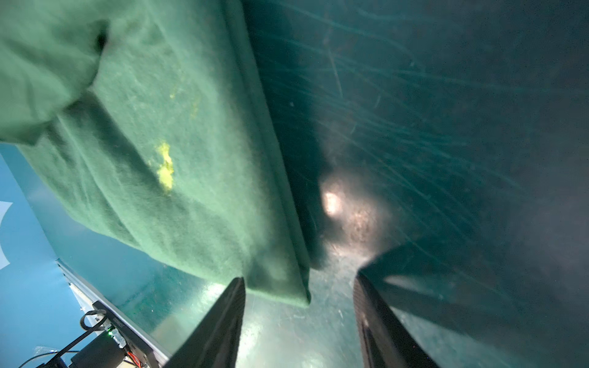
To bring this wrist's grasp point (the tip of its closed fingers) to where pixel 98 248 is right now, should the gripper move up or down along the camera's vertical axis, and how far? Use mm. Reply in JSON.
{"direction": "down", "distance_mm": 50}

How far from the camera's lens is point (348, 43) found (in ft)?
0.21

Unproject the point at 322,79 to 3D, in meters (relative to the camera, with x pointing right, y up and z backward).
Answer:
(0.010, 0.031, -0.073)

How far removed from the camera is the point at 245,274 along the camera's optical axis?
0.348ft

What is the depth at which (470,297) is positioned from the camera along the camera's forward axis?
0.242ft

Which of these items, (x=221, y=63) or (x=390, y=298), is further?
(x=390, y=298)

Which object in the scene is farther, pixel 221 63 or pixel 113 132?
pixel 113 132

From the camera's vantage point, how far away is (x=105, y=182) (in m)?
0.12

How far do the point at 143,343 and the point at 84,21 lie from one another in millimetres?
439

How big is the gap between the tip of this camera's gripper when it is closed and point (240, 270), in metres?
0.03

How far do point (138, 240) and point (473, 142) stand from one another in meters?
0.17

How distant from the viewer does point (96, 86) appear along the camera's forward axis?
0.10 meters

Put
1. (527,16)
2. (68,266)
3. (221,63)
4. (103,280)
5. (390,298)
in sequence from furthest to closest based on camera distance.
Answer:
(68,266), (103,280), (390,298), (221,63), (527,16)

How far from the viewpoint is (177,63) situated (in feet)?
0.25

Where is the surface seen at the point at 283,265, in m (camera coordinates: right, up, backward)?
(-0.005, -0.039, -0.094)

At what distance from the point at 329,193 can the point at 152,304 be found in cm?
29.3

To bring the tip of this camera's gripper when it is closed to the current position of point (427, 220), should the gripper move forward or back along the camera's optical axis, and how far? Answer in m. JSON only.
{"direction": "back", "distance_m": 0.022}

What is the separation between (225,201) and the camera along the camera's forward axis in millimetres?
93

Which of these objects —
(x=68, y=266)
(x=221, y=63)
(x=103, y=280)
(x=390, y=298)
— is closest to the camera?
(x=221, y=63)

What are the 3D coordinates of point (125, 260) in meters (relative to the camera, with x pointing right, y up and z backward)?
(-0.207, -0.099, -0.250)

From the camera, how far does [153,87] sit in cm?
8.4

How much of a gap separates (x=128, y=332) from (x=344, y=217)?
18.64 inches

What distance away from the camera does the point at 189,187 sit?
0.10 m

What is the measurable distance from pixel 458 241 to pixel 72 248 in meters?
0.57

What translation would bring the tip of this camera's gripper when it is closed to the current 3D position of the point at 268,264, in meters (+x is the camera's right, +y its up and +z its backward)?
(-0.011, 0.010, -0.002)

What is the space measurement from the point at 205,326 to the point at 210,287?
0.12 m

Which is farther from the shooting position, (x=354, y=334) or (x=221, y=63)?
(x=354, y=334)
